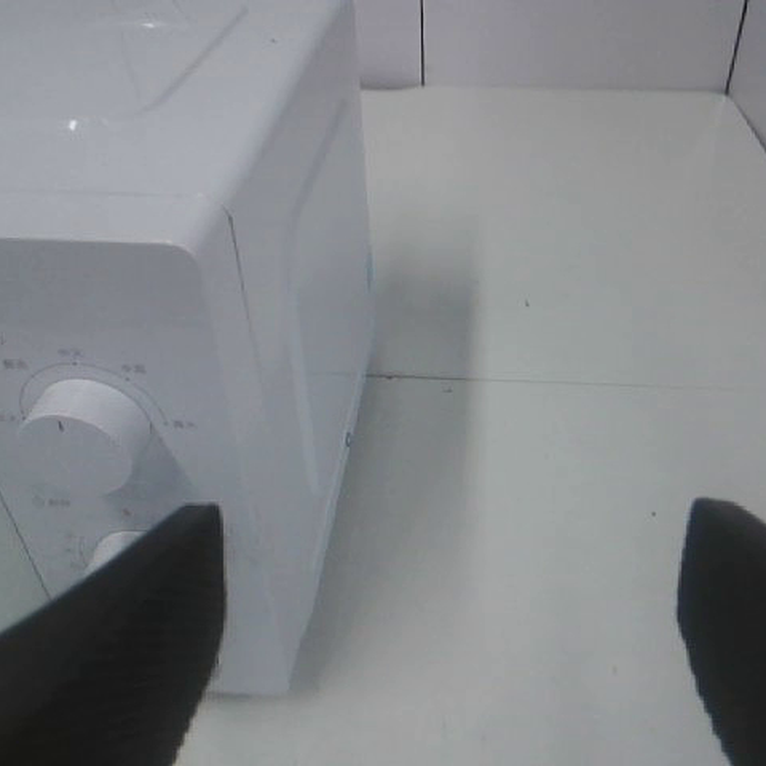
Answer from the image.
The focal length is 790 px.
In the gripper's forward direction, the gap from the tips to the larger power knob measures 12.8cm.
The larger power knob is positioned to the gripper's left.
